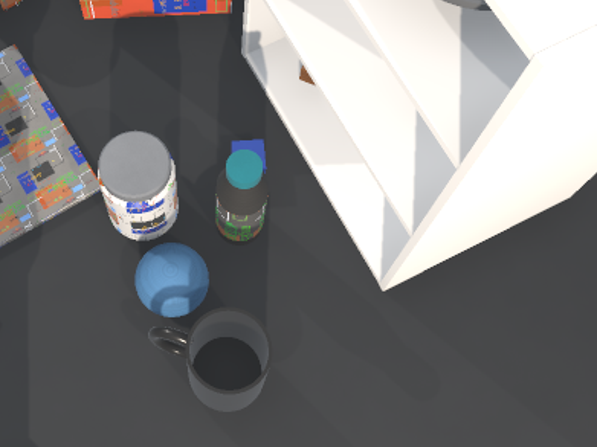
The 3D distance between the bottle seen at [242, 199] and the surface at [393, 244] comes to 18.1 cm.
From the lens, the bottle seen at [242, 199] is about 74.6 cm away.
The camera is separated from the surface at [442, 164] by 73.5 cm.
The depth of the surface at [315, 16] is 77.0 cm.
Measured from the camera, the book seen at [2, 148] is 85.2 cm away.
